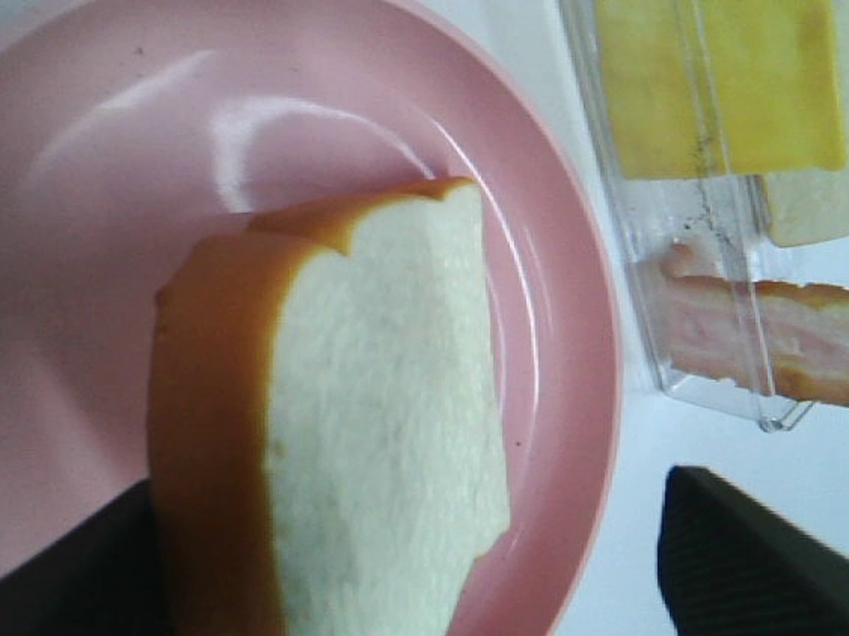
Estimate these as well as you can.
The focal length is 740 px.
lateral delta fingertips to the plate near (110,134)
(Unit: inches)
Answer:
2.6 inches left
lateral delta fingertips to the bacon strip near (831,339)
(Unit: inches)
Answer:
5.2 inches right
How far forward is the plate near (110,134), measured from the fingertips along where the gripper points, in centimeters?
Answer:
6.9 centimeters
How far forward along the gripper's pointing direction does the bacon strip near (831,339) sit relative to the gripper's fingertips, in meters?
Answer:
0.117 meters
